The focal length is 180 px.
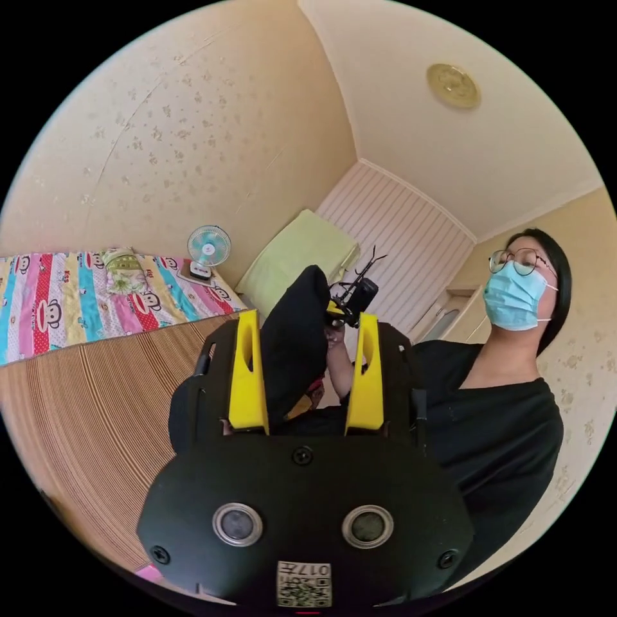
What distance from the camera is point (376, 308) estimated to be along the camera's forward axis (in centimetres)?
268.8

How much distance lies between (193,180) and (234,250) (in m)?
1.011

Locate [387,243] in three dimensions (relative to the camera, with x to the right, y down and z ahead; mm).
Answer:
(1140, -1086, 2481)

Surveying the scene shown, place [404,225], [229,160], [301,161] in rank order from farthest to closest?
[404,225] > [301,161] > [229,160]

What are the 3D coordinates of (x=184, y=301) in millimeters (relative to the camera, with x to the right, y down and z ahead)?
(-948, -103, 1138)

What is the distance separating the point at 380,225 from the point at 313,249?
1125 millimetres

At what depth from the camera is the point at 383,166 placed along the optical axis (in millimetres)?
2189

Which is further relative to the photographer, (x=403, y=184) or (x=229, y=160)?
(x=403, y=184)

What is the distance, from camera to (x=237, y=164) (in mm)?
1201

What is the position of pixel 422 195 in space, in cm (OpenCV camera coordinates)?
(174.9, -189.5, 218.8)

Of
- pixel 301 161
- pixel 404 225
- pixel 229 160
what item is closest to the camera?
pixel 229 160

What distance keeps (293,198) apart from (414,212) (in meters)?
1.851

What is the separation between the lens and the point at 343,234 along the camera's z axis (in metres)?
2.408

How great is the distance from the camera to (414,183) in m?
2.107

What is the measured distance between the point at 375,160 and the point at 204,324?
3281 millimetres

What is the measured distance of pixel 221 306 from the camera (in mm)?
1407

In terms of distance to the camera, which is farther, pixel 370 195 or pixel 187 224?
pixel 370 195

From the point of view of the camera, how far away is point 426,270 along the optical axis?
237.7 cm

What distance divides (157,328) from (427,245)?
10.624 ft

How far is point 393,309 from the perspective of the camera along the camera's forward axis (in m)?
2.620

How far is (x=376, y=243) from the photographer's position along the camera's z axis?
8.288 feet

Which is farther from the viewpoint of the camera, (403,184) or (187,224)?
(403,184)

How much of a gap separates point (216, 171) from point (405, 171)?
2.558 metres
